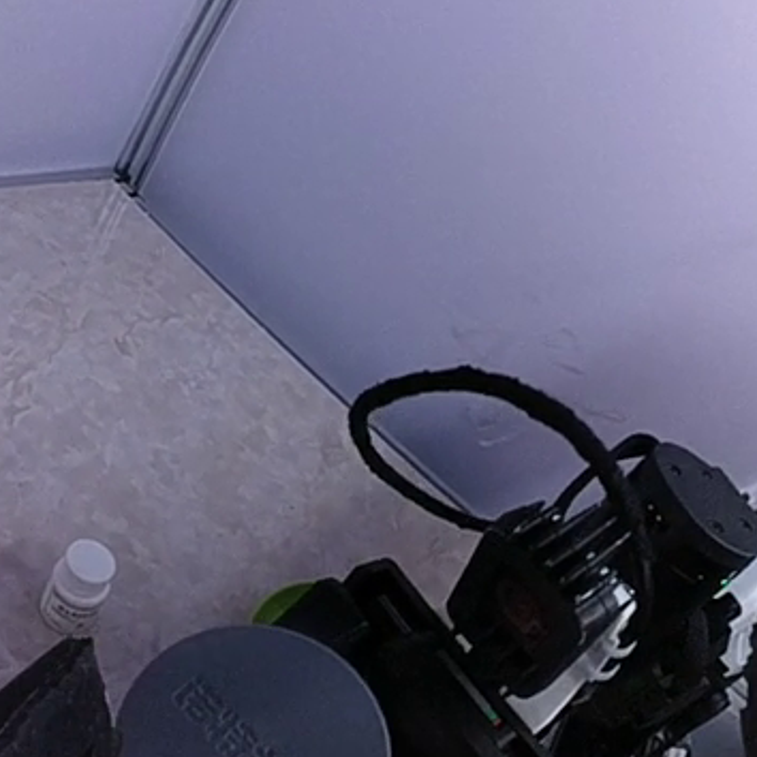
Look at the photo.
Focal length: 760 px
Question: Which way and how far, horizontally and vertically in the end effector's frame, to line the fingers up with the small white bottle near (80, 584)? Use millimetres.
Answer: Left: 181 millimetres, down: 204 millimetres.

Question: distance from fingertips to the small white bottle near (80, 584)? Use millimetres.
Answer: Approx. 336 millimetres.

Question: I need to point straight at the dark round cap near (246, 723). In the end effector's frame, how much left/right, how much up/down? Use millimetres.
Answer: Left: 32 millimetres, down: 31 millimetres.

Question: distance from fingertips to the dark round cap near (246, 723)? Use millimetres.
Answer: Approx. 46 millimetres.

